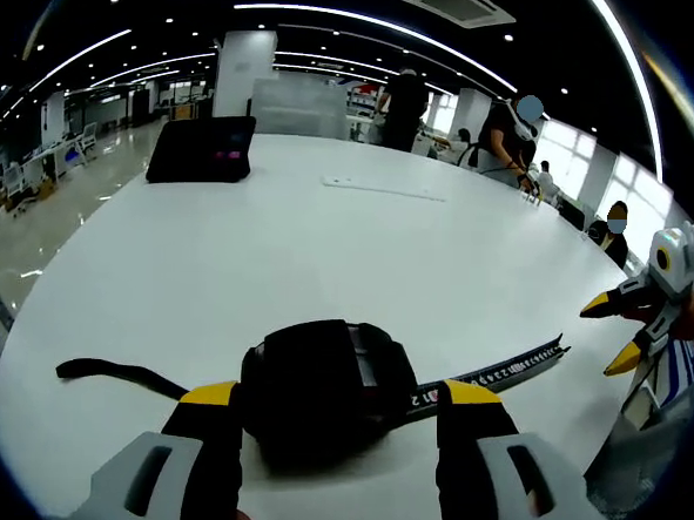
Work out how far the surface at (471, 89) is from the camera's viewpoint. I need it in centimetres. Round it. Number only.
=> 456
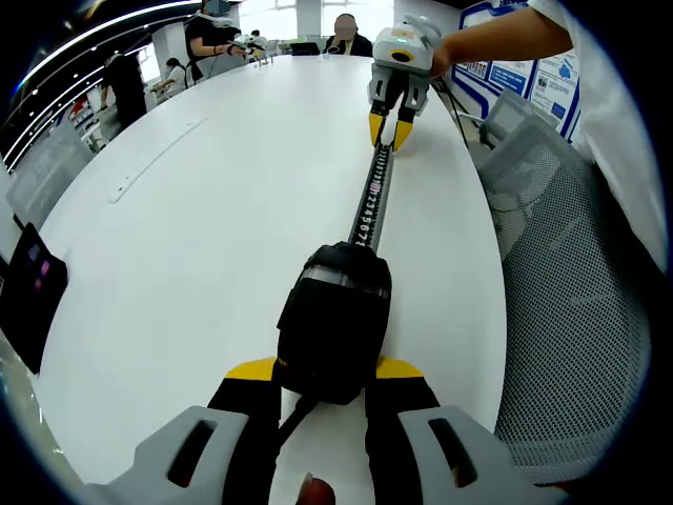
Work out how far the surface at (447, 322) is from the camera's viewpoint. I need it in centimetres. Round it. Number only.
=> 17
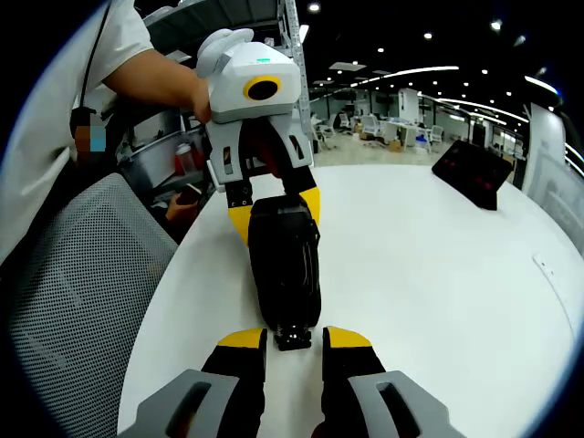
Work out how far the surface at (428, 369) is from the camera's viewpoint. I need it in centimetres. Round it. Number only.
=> 9
